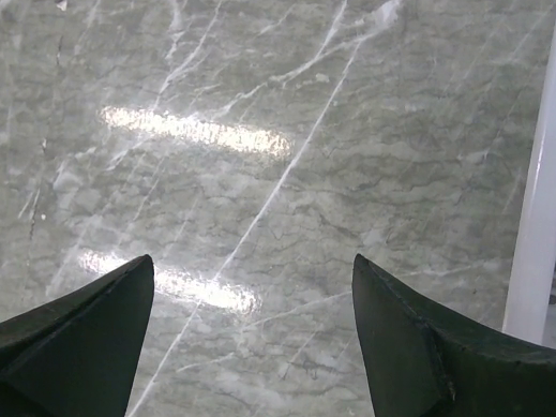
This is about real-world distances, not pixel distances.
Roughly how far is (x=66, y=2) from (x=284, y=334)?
0.29 metres

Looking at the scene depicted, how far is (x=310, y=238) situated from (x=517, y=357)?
21.4cm

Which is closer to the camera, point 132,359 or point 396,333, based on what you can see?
point 396,333

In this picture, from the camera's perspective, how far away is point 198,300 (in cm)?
29.2

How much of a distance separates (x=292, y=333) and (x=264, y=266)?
0.160 feet

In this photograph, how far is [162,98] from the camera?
0.29 metres

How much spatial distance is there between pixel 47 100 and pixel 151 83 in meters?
0.09

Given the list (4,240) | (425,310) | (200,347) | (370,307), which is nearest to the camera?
(425,310)

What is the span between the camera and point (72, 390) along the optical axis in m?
0.09

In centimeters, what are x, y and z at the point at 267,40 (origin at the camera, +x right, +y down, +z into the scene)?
(-0.7, -11.0, 27.8)

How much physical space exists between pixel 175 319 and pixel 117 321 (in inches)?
7.62

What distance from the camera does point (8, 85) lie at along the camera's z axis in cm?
31.8

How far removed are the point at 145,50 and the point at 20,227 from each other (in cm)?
16.7

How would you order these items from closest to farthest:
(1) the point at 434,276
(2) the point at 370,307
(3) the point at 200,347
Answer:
1. (2) the point at 370,307
2. (1) the point at 434,276
3. (3) the point at 200,347

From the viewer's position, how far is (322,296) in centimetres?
27.5

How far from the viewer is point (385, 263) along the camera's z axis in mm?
267

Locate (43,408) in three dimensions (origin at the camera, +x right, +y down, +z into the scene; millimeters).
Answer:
(-43, 37, 75)

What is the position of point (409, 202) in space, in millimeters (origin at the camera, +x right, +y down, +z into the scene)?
(81, -4, 263)

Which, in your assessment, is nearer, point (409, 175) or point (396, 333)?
point (396, 333)

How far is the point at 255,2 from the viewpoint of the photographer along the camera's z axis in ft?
0.91

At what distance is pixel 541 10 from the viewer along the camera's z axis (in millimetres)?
246

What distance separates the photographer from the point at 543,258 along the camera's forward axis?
0.15 meters

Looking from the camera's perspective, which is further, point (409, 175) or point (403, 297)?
point (409, 175)
